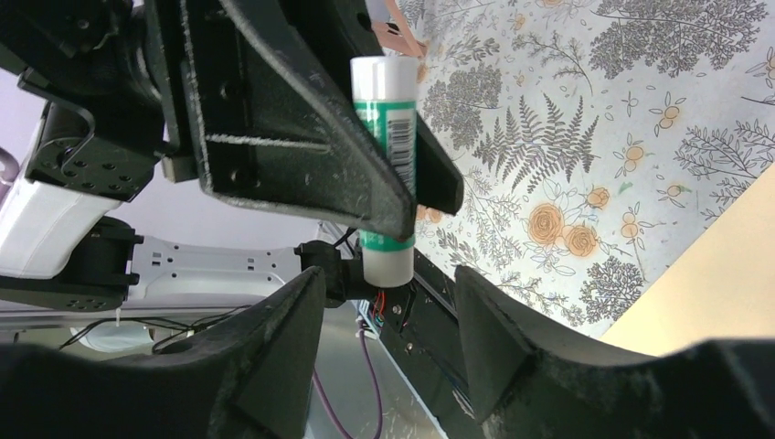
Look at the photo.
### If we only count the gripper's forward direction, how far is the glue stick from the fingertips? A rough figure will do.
around 2 cm

